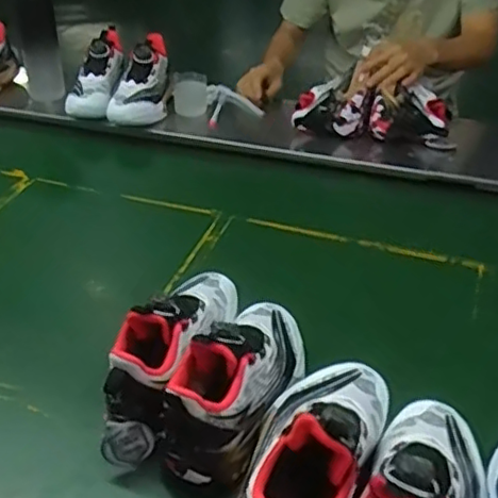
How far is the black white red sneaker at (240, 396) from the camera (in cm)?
66.4
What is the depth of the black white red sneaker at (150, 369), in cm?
70.6
